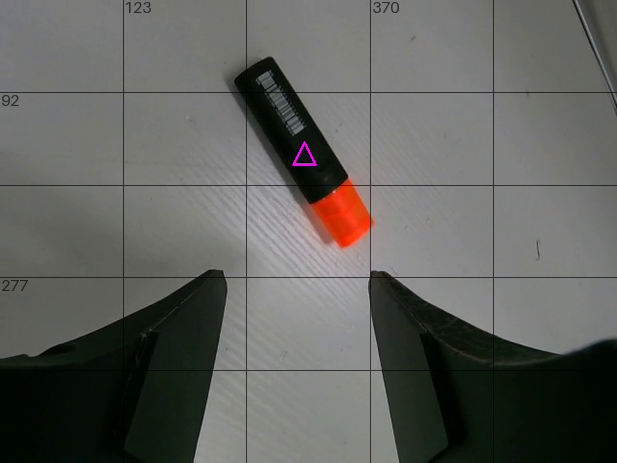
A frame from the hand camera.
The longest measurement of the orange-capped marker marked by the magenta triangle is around 10 cm.
